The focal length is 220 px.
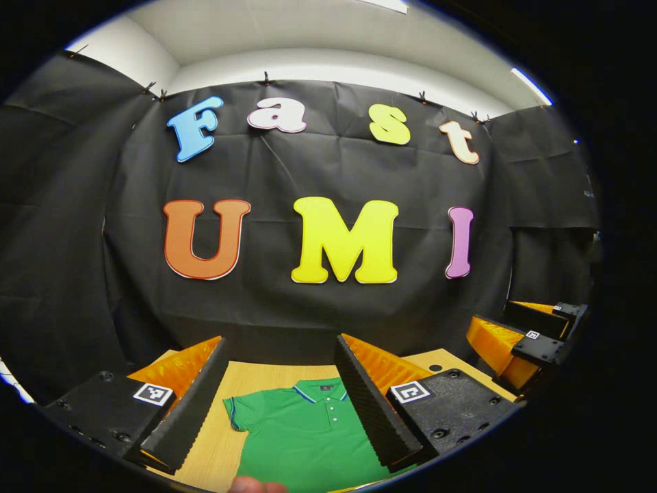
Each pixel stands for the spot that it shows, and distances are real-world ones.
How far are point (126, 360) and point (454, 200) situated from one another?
1453 mm

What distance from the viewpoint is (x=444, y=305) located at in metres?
0.733

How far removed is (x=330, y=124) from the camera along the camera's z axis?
2.396 feet

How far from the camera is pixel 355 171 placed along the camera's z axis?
0.726 meters

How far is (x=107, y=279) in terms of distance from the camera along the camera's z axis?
45.1 centimetres

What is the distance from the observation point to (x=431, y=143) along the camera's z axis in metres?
0.803

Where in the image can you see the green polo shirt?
(307,432)

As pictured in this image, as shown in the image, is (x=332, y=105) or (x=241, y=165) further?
(x=332, y=105)

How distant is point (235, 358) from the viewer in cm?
60.3

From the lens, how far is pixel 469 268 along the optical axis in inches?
28.64

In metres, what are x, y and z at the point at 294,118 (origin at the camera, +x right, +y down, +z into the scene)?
(-0.102, -0.558, 0.704)

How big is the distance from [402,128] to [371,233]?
58.0 cm

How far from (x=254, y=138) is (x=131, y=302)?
0.809 meters

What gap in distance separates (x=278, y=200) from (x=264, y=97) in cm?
55.2

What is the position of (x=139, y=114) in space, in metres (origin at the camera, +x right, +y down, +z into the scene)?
(-0.795, -0.705, 0.520)

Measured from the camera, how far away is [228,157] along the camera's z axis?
0.644m

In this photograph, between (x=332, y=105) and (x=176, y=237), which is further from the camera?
(x=332, y=105)

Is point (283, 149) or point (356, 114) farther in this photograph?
point (356, 114)

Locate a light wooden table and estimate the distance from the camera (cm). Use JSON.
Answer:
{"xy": [259, 376], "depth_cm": 52.4}
